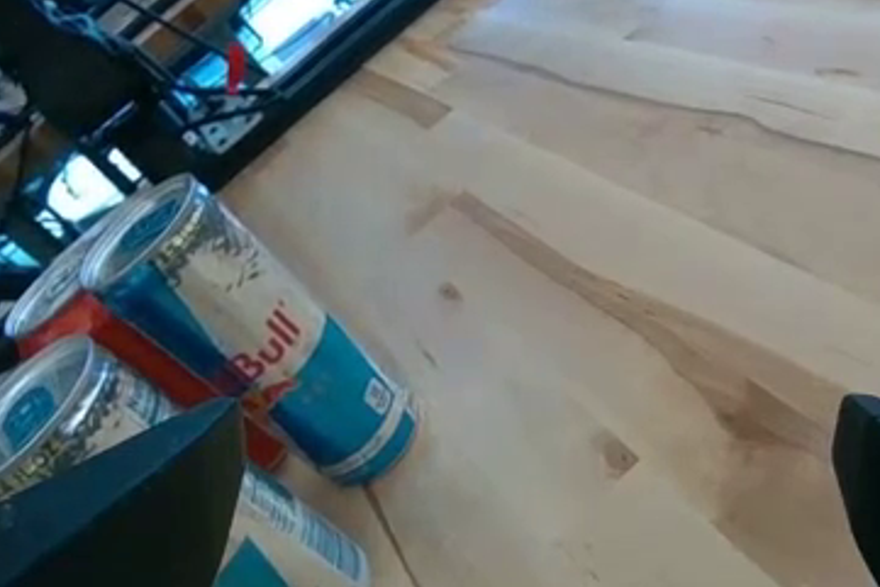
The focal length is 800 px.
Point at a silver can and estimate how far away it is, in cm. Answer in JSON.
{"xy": [79, 405], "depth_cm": 20.9}
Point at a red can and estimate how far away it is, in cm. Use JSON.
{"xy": [57, 310], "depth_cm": 27.4}
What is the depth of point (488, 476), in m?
0.298
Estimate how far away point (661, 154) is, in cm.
37.7
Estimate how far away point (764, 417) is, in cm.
25.2
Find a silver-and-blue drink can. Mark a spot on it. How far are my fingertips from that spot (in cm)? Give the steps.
Where the fingertips would meet: at (553, 446), depth ≈ 10.9 cm
Silver-and-blue drink can: at (181, 271), depth ≈ 25.6 cm
Ahead = object depth - fingertip depth = 25.6 - 10.9 = 14.7 cm
Right of the fingertips ≈ -10.5 cm
Down from the fingertips ≈ -3.1 cm
Total distance = √(ahead² + right² + down²) = √(14.7² + (-10.5)² + (-3.1)²) = 18.3 cm
